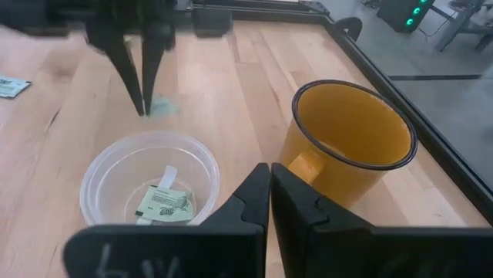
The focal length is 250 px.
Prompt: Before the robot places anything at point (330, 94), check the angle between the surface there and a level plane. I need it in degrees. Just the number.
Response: 70

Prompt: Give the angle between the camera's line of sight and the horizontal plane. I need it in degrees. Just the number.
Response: 47

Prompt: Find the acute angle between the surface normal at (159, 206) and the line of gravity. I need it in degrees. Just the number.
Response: 3

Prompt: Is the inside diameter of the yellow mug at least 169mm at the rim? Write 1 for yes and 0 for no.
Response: 0

